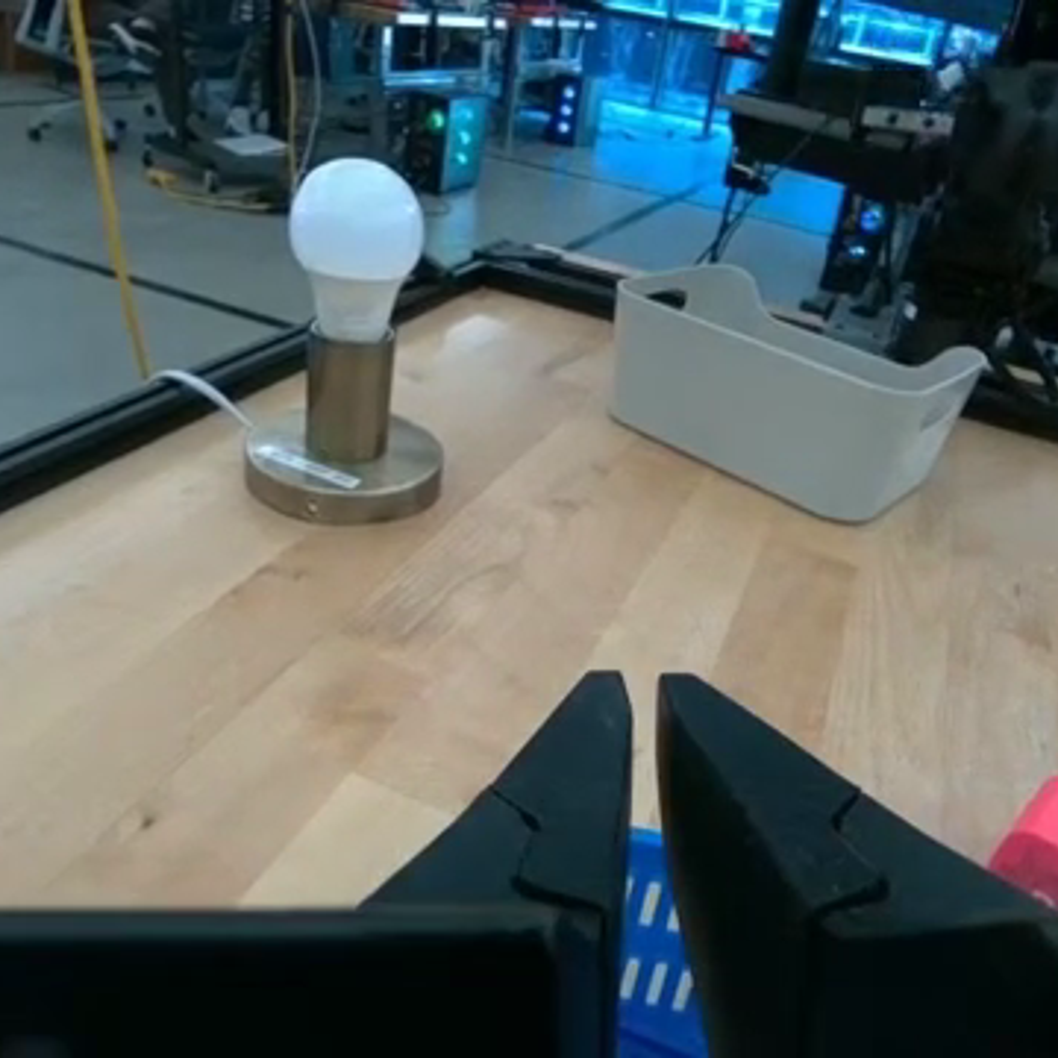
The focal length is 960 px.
> Turn this picture through a half turn: is the white bin located at (821,421) then on the right or left of it?
left
> With pixel rows counted downward from the top edge, which has the smaller row number, the white bulb or the lamp?
the white bulb
